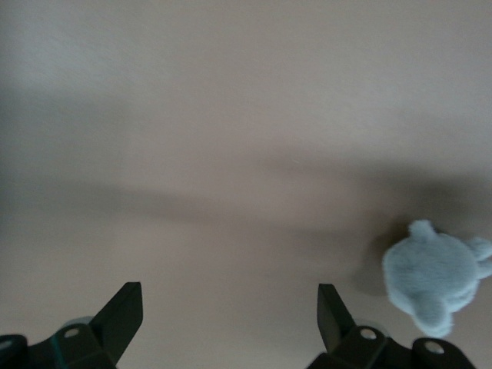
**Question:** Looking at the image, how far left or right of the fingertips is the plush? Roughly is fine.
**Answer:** Right 18 cm

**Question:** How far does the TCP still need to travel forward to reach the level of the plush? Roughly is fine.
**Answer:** 11 cm

